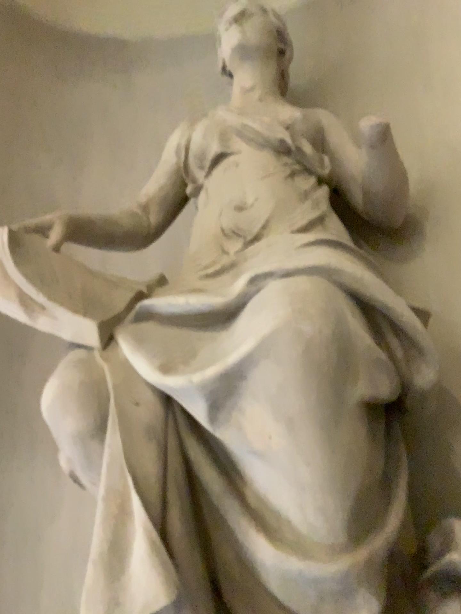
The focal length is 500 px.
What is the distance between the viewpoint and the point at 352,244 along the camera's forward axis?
2297mm

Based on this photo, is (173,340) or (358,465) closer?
(358,465)

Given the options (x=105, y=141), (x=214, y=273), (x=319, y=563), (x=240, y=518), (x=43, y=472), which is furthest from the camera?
(x=105, y=141)

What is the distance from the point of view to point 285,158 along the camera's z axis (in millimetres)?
2051

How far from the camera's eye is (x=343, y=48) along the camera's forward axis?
291 centimetres

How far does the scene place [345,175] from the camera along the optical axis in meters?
2.24

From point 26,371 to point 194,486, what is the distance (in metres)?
1.54

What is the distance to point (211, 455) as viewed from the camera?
1.24 metres

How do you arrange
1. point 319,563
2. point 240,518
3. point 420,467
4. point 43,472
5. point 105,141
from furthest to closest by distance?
point 105,141, point 43,472, point 420,467, point 240,518, point 319,563

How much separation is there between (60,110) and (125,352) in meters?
2.35

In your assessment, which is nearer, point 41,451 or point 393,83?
point 41,451

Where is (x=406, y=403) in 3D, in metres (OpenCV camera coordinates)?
(0.50, 0.28, 1.45)

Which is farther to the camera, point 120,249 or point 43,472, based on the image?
point 43,472

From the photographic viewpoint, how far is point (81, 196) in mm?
2932

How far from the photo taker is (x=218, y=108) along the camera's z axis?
7.79ft

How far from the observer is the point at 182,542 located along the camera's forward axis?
1.16 meters

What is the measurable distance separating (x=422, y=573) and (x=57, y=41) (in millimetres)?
3545

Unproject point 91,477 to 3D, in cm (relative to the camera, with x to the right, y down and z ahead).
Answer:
(-36, 45, 131)

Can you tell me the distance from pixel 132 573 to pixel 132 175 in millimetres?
2423

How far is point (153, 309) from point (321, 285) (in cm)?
53

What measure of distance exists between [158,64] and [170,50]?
16 centimetres

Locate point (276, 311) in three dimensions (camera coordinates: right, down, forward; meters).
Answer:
(0.10, 0.01, 1.09)

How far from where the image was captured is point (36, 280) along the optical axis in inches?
58.3
